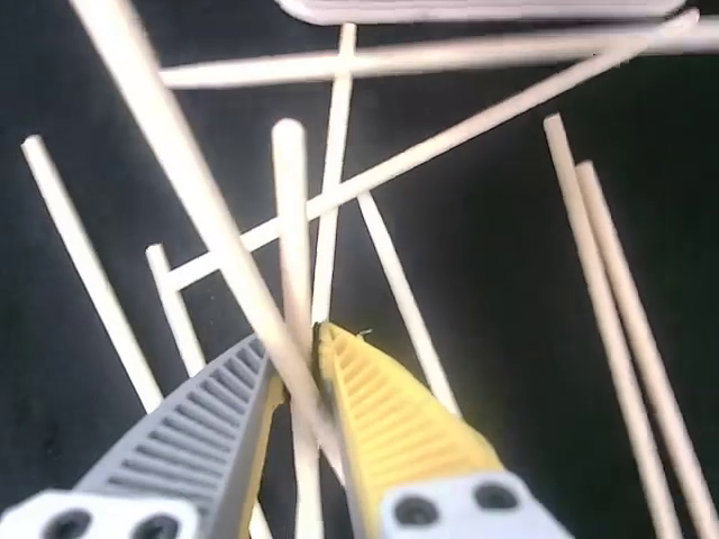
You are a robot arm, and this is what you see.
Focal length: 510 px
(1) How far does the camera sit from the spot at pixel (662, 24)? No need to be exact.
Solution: The distance from the camera to the spot at pixel (662, 24) comes out to 7 inches.
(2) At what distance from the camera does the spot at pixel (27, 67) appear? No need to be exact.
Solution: From where the picture was taken, the spot at pixel (27, 67) is about 6 inches away.
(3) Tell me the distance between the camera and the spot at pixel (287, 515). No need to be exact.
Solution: The range from the camera to the spot at pixel (287, 515) is 7 inches.
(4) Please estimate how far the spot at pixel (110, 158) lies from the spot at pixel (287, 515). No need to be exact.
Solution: distance from the spot at pixel (110, 158) to the spot at pixel (287, 515) is roughly 5 inches
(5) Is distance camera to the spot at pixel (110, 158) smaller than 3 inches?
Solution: no
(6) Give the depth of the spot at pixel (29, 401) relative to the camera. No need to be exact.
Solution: The range from the camera to the spot at pixel (29, 401) is 6 inches.
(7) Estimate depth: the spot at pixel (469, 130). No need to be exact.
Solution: Measured from the camera, the spot at pixel (469, 130) is 7 inches away.
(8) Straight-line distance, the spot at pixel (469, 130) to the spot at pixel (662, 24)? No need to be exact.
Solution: A straight line from the spot at pixel (469, 130) to the spot at pixel (662, 24) would be 3 inches long.
